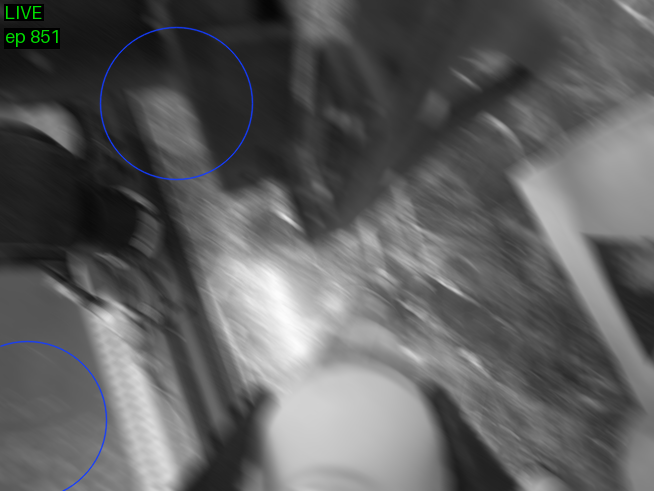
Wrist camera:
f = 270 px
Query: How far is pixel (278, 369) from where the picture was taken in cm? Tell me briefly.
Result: The camera depth at pixel (278, 369) is 27.8 cm.
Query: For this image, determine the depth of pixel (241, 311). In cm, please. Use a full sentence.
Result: Seen from the camera, pixel (241, 311) lies at a depth of 28.9 cm.
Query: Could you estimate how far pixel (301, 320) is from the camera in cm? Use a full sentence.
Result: Judging by eye, pixel (301, 320) is 27.7 cm from the camera.
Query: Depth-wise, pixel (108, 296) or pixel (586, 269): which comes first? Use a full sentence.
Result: In this photo, of pixel (108, 296) and pixel (586, 269), the one closer to the camera is pixel (586, 269).
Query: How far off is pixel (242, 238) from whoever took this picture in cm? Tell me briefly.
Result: The distance between the lens and pixel (242, 238) is 29.5 cm.
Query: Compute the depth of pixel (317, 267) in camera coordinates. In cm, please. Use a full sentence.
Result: From the viewpoint of this photo, pixel (317, 267) is 27.8 cm away.
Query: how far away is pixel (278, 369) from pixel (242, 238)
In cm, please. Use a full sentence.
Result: Taking depth into account, pixel (242, 238) and pixel (278, 369) are 12.9 cm apart.
